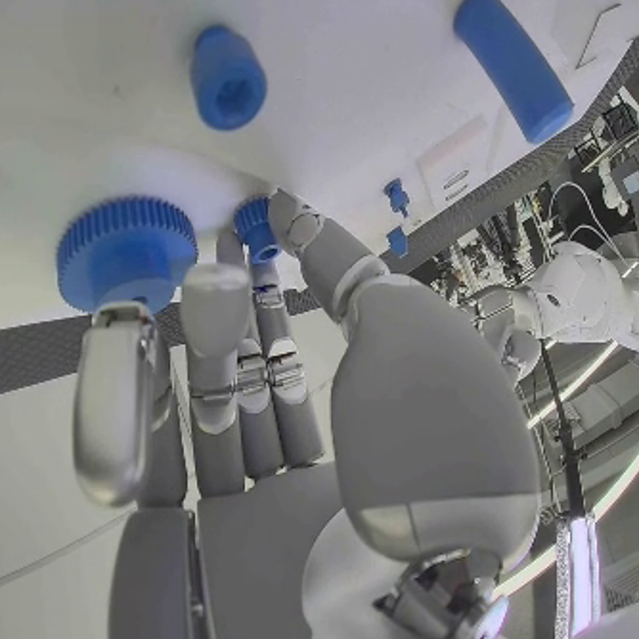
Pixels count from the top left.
Q1. Where along the depth axis is the blue toothed wheel seen at [127, 253], counting from the camera in metres?
A1. 0.076 meters

Q2. How far apart are the spot at pixel [375, 115] and the blue toothed wheel seen at [127, 253] in real space, point to point in metres?
A2. 0.104 meters

Q3. What's the camera depth reading for the small blue peg seen at [255, 215] in metres?
A3. 0.116 meters

Q4. depth from camera for the spot at pixel [450, 148]
I need it in metres.
A4. 0.141 meters

